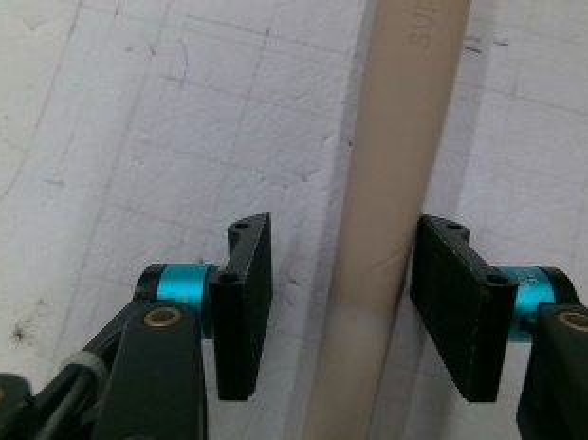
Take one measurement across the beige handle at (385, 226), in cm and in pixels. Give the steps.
Real size ≈ 1.6 cm
Opposite edges: (341, 218), (412, 232)
Apparent size = √((412 − 341)² + (232 − 218)²) = 72 px
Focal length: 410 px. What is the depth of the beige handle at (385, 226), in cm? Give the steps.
Depth = focal length × real size / apparent size = 410 × 1.6 / 72 = 9.1 cm
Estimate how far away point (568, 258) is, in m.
0.107
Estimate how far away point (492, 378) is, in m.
0.068
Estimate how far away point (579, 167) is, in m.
0.110
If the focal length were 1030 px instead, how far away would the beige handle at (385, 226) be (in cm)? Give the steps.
Depth = focal length × real size / apparent size = 1030 × 1.6 / 72 = 22.9 cm
